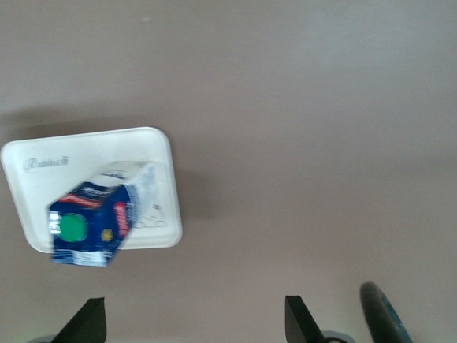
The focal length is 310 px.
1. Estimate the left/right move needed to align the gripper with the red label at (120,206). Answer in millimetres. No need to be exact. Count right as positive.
-112
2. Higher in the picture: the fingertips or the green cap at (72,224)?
the green cap at (72,224)
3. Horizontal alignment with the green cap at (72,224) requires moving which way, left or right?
left
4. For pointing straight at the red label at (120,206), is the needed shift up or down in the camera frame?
up
